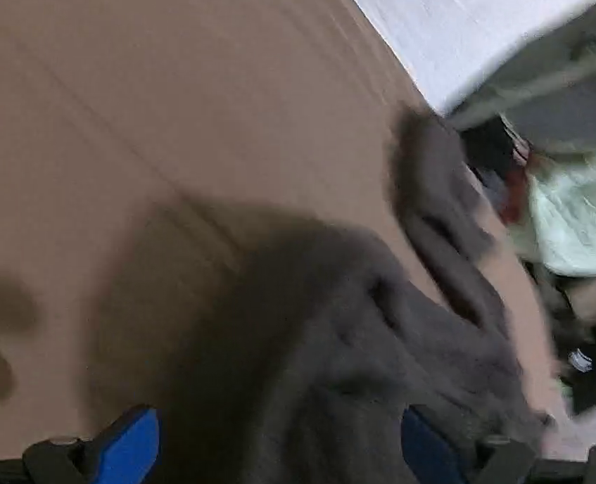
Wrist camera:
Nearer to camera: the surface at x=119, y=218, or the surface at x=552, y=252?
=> surface at x=119, y=218
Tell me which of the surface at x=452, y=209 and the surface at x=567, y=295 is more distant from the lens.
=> surface at x=567, y=295
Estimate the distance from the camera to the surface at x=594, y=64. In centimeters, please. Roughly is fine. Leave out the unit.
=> 90
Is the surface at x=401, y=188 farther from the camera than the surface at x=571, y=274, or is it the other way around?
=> surface at x=571, y=274
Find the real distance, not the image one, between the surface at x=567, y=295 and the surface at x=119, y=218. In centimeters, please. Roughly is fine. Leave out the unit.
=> 141
